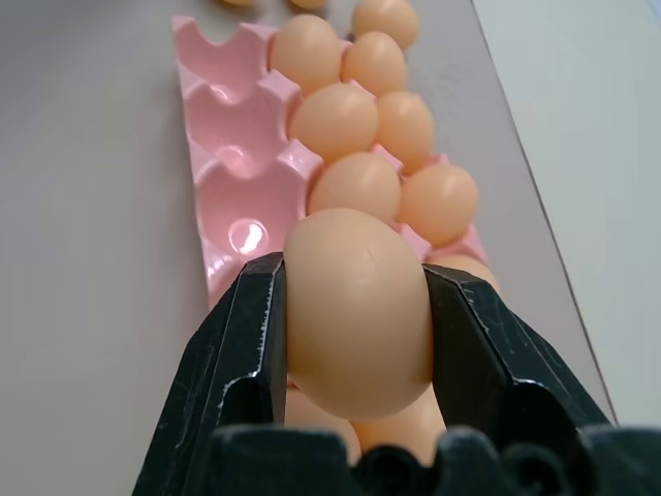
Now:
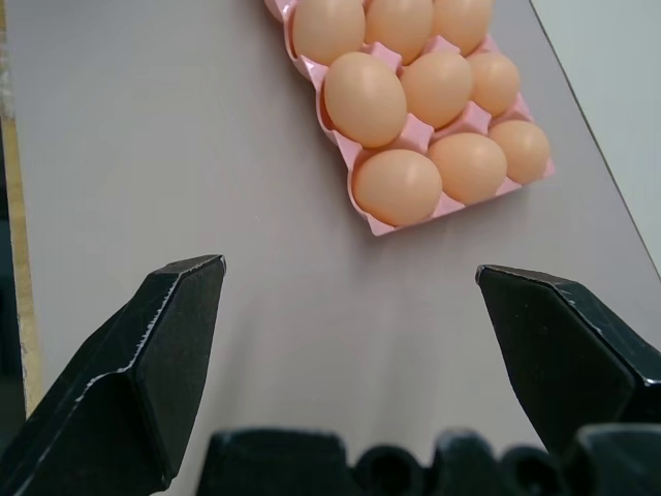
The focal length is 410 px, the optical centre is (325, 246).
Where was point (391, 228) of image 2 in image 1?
out of view
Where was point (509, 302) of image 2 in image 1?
on the gripper
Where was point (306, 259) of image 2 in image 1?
out of view
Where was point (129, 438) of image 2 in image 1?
on the gripper
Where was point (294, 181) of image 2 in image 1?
hidden
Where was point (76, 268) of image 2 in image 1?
out of view
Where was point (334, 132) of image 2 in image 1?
hidden
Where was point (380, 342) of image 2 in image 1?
out of view
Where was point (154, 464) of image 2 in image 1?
on the gripper
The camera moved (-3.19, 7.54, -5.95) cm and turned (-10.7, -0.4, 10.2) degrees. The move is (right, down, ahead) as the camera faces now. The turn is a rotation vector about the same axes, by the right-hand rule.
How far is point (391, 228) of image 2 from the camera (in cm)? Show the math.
Same point in image 1: out of view, so can't triangulate
Estimated depth ≈ 20.1 cm
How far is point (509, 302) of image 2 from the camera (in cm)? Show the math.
Same point in image 1: it moves with the camera, so can't triangulate
Estimated depth ≈ 8.8 cm
